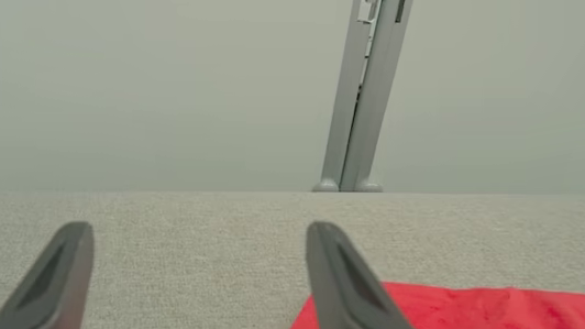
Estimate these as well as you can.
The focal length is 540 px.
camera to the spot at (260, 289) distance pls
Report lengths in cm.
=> It's about 32.9 centimeters away.
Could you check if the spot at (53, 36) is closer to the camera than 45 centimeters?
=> no
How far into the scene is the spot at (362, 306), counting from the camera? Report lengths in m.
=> It's about 0.085 meters away.
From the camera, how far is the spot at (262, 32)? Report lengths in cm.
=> I'd estimate 69.6 centimeters.
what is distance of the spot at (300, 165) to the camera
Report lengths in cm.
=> Maybe 79.0 centimeters.
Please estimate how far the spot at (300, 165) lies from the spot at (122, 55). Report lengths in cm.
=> Best guess: 29.2 centimeters.
